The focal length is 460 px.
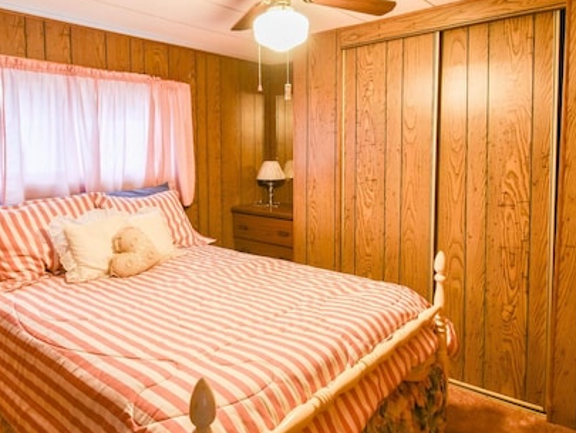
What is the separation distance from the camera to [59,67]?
2641 mm

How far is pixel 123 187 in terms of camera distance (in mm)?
3083

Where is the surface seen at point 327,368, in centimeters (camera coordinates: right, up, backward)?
(12, -47, -147)

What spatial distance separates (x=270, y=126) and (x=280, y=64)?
54 cm

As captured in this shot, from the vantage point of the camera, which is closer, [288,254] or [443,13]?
[443,13]

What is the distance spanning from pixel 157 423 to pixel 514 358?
2.18 m

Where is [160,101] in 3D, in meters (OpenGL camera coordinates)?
(-0.92, 0.82, -3.23)

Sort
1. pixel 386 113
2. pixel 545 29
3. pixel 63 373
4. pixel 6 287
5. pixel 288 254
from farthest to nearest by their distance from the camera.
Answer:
pixel 288 254 → pixel 386 113 → pixel 545 29 → pixel 6 287 → pixel 63 373

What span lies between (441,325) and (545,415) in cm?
93

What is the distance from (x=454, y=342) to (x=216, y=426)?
1.46 metres

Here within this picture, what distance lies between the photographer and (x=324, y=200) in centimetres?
329

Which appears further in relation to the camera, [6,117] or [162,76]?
[162,76]

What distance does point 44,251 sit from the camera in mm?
2246

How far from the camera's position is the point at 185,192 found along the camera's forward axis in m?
3.44

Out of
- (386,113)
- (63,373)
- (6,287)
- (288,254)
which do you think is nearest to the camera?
(63,373)

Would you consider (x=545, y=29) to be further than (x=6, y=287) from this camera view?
Yes

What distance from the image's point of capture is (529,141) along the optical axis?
253 centimetres

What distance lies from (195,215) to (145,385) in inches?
95.8

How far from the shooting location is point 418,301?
212 cm

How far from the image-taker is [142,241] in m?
2.38

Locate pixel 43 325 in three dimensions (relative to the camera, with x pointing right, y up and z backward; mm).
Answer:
(-906, -403, -1645)

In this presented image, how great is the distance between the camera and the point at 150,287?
2.13 metres

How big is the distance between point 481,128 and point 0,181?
270cm
